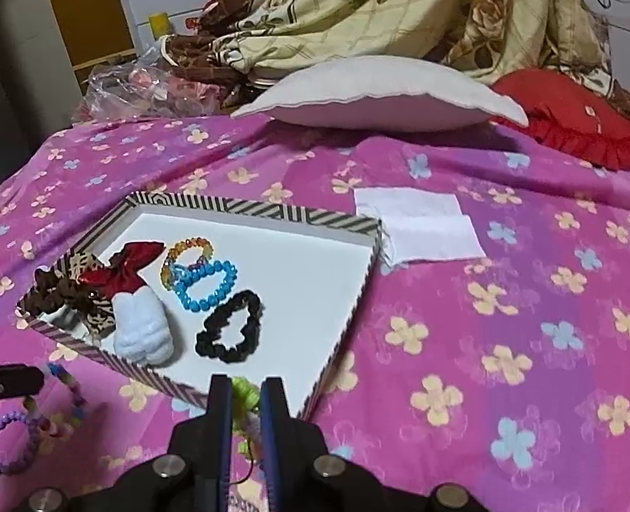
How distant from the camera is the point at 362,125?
0.59 metres

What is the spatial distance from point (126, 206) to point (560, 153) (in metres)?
0.66

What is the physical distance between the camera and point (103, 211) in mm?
511

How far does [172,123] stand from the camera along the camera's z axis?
2.680 feet

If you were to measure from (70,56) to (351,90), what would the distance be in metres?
1.34

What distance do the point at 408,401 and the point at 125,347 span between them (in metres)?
0.23

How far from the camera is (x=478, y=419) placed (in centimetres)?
26.0

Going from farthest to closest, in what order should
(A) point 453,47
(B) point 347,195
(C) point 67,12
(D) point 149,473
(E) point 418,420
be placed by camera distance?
(C) point 67,12 → (A) point 453,47 → (B) point 347,195 → (E) point 418,420 → (D) point 149,473

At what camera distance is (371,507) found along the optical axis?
61 millimetres

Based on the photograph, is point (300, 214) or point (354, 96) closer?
point (300, 214)

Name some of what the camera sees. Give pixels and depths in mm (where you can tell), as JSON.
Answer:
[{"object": "pale pillow", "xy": [381, 94], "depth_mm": 514}, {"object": "green braided bracelet", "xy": [243, 400]}, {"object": "striped tray", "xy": [312, 318], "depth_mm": 347}, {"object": "white cloth", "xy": [419, 224], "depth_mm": 425}]

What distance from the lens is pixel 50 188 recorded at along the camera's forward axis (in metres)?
0.64

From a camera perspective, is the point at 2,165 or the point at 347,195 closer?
the point at 347,195

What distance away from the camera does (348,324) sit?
0.31 metres

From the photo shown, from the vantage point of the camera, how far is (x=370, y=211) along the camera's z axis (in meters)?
0.46

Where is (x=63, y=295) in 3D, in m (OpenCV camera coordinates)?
(-0.241, 0.036, 0.327)

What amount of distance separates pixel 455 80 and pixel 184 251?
447mm

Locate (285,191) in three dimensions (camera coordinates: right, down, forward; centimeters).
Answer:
(-3.8, -8.5, 51.8)
